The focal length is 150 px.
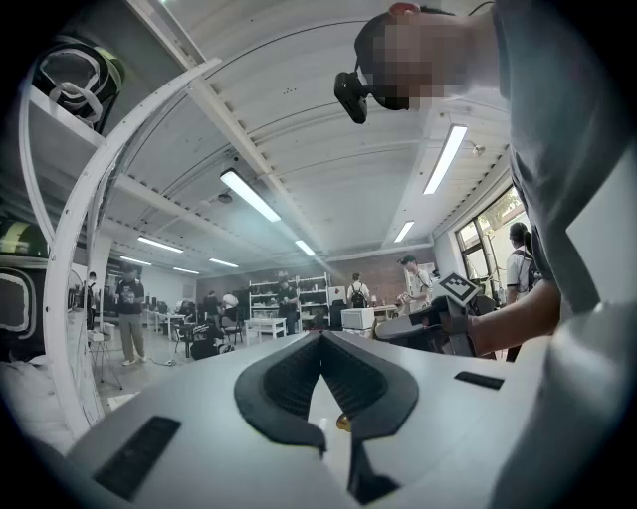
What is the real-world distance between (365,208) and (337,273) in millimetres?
2398

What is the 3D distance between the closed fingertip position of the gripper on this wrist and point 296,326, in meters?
4.87

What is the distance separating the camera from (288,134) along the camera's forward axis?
4.563 feet

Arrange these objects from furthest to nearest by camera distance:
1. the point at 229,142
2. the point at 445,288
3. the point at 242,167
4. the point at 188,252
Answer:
the point at 188,252 → the point at 242,167 → the point at 229,142 → the point at 445,288

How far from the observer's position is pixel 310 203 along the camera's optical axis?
2.69 meters

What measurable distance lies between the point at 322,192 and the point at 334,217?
887 mm

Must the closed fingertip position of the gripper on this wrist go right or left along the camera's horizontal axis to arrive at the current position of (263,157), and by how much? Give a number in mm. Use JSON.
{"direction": "left", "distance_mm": 716}

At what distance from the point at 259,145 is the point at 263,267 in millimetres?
4087

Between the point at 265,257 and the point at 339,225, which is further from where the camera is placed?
the point at 265,257

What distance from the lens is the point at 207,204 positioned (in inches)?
73.02

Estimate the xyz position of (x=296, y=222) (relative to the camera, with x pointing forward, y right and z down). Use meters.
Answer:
(3.332, -0.544, -0.769)

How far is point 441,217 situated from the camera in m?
3.49

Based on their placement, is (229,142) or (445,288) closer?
(445,288)

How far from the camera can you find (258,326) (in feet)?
10.82

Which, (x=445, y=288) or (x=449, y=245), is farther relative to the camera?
(x=449, y=245)

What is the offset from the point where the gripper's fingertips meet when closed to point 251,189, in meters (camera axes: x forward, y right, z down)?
(1.586, -0.868, -0.890)

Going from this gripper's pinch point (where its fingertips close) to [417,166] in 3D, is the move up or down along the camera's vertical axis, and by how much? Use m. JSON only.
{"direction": "up", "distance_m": 1.267}

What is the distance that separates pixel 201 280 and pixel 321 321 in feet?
15.71

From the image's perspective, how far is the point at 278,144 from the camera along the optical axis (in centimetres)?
149.6

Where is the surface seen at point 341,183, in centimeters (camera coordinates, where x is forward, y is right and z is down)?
(224.4, 34.7, -116.1)

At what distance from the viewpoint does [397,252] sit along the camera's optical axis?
15.491 feet

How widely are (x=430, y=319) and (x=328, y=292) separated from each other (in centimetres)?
449.3

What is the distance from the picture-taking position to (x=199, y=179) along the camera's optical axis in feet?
5.59

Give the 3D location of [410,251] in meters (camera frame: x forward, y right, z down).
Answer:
(4.660, 3.071, -0.170)

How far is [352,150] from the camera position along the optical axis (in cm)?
159.4

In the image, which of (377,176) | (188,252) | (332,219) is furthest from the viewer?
(188,252)

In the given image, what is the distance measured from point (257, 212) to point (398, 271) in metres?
4.40
